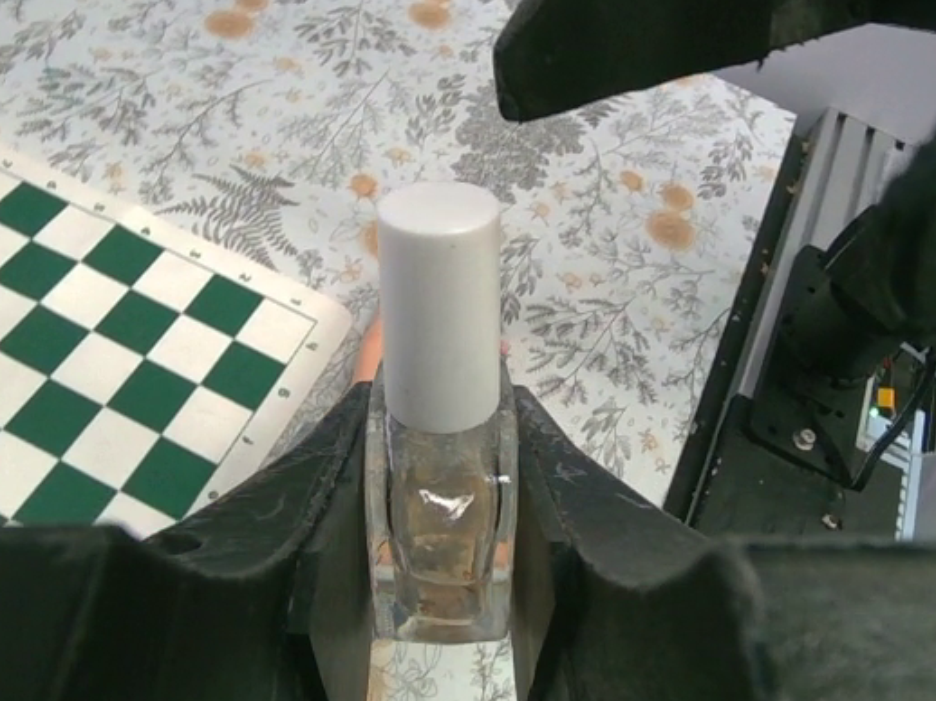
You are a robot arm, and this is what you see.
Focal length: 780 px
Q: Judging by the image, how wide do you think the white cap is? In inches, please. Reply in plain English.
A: I'd estimate 0.6 inches.
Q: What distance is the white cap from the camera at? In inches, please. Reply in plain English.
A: Maybe 3.5 inches.
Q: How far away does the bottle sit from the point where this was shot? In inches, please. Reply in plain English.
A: Roughly 4.1 inches.
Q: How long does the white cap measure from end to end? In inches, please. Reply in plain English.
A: around 1.3 inches
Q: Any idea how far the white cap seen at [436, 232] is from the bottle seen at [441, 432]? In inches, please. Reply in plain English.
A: Somewhere around 1.1 inches.
